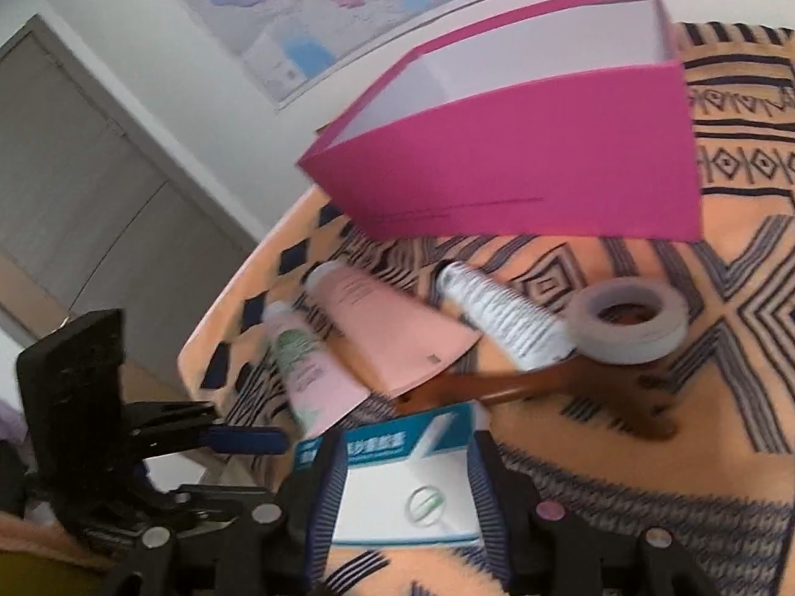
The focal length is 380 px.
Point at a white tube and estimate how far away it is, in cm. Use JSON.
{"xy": [534, 339], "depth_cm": 18.0}
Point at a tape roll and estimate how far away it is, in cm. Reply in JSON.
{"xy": [616, 344], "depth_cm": 13.3}
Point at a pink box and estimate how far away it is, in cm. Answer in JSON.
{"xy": [544, 118], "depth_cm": 14.9}
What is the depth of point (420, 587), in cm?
14.6
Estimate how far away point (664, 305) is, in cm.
13.7
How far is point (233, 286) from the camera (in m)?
0.504
